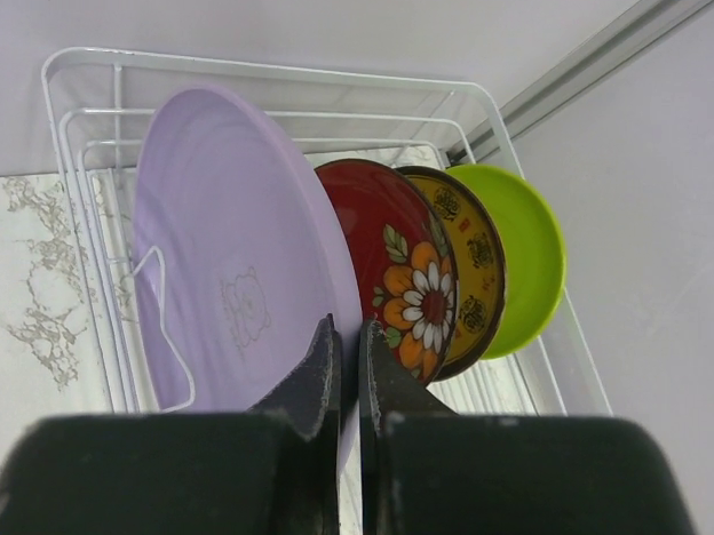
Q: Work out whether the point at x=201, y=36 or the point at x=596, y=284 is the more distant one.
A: the point at x=596, y=284
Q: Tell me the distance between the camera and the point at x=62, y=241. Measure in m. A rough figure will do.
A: 0.29 metres
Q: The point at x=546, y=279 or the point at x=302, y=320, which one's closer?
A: the point at x=302, y=320
